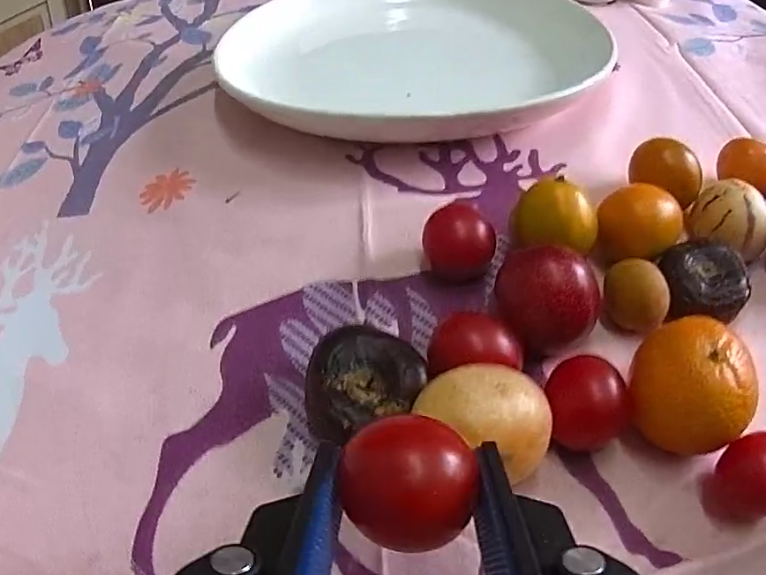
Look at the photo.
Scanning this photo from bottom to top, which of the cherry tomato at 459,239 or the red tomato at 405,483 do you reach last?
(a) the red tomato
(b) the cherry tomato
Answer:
b
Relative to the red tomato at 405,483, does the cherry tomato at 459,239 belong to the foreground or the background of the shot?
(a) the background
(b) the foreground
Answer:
a
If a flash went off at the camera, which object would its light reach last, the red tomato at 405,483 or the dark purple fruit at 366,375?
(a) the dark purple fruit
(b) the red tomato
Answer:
a
